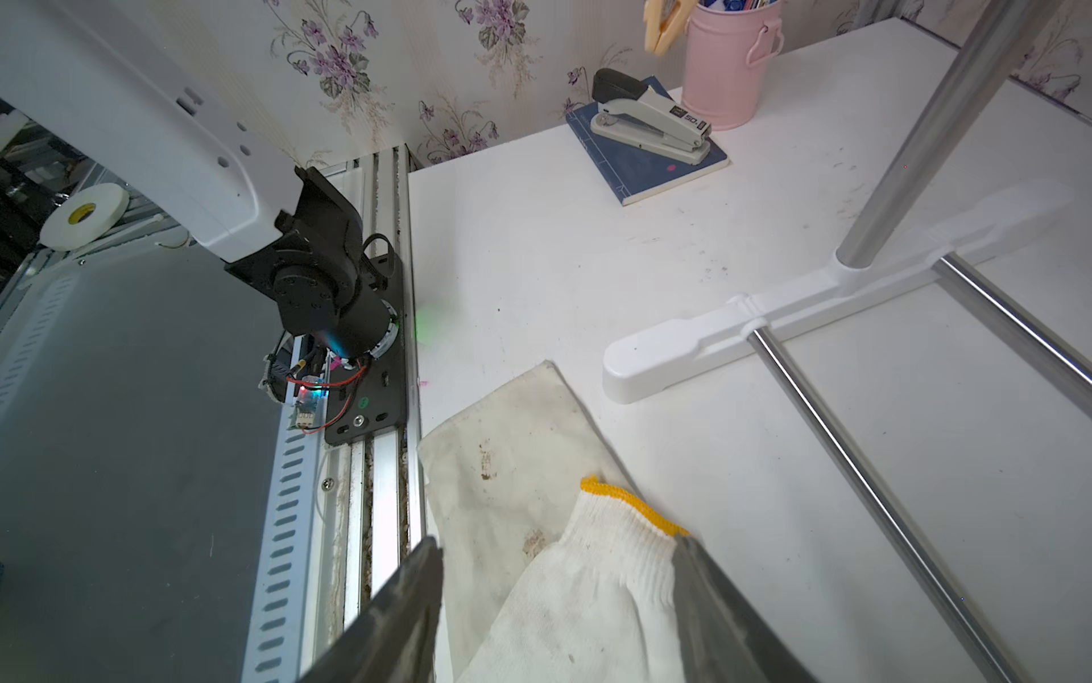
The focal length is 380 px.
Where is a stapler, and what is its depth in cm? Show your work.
Position in the image: (642, 119)
Opposite edges: (593, 98), (707, 136)
Apparent span = sqrt((707 - 593)**2 + (136 - 98)**2) = 120 px
Actual span ~ 14.2 cm
Distance from the camera = focal length * actual span / apparent span = 380 * 14.2 / 120 = 45.0 cm
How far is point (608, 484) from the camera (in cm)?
27.0
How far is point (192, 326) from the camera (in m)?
0.431
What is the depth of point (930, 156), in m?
0.204
